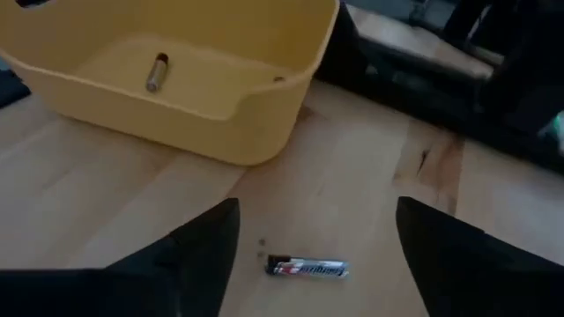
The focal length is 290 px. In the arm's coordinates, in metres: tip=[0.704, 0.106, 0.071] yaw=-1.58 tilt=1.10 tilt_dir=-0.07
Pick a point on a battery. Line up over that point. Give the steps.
Battery: pixel (283, 264)
Where the gripper would land: (290, 269)
Offset right in the picture: about -0.004 m
Offset up in the picture: about 0.003 m
Picture right, in the arm's axes = (cos(yaw), sin(yaw)) = (cos(-1.58), sin(-1.58)) = (-0.009, -1.000)
Picture up, in the arm's axes = (-sin(yaw), cos(yaw)) = (1.000, -0.009)
Move = offset right * picture right + offset up * picture up = -0.004 * (-0.009, -1.000) + 0.003 * (1.000, -0.009) = (0.003, 0.004) m
New position = tip + move = (0.704, 0.106) + (0.003, 0.004) = (0.707, 0.110) m
Length of the move = sqrt(0.003^2 + 0.004^2) = 0.005 m
Already lined up (within 0.02 m)? 0.005 < 0.02, so yes
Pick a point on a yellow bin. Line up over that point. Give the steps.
Yellow bin: pixel (243, 45)
Where the gripper would land: (290, 269)
Offset right in the picture: about -0.044 m
Offset up in the picture: about 0.195 m
Picture right, in the arm's axes = (cos(yaw), sin(yaw)) = (cos(-1.58), sin(-1.58)) = (-0.009, -1.000)
Picture up, in the arm's axes = (-sin(yaw), cos(yaw)) = (1.000, -0.009)
Move = offset right * picture right + offset up * picture up = -0.044 * (-0.009, -1.000) + 0.195 * (1.000, -0.009) = (0.195, 0.042) m
New position = tip + move = (0.704, 0.106) + (0.195, 0.042) = (0.899, 0.148) m
Length of the move = sqrt(0.195^2 + 0.042^2) = 0.199 m
Already lined up (within 0.02 m)? 0.199 >= 0.02, so no
